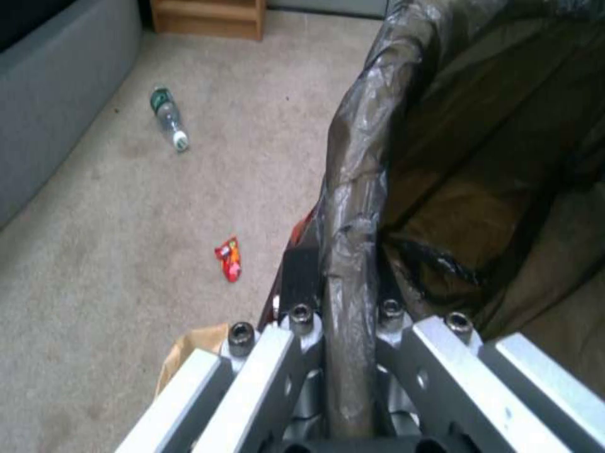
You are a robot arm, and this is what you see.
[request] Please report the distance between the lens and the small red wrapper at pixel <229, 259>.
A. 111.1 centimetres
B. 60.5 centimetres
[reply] B
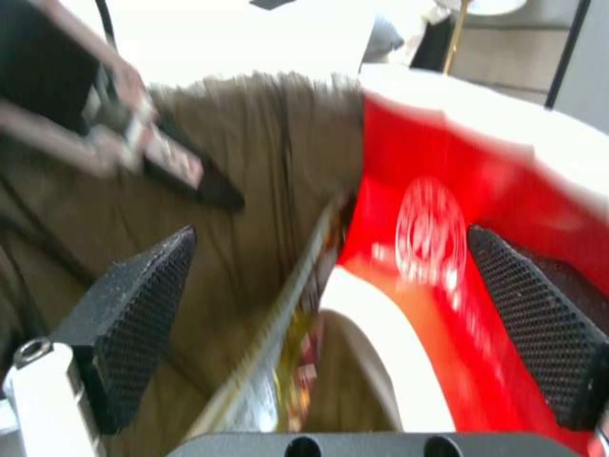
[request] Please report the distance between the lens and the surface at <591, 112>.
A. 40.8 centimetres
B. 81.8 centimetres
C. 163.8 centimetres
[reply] B
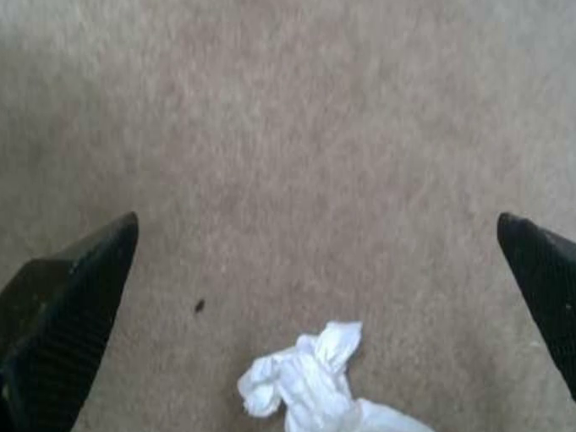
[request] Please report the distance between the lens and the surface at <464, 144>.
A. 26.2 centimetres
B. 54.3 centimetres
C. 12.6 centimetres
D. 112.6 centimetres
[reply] A
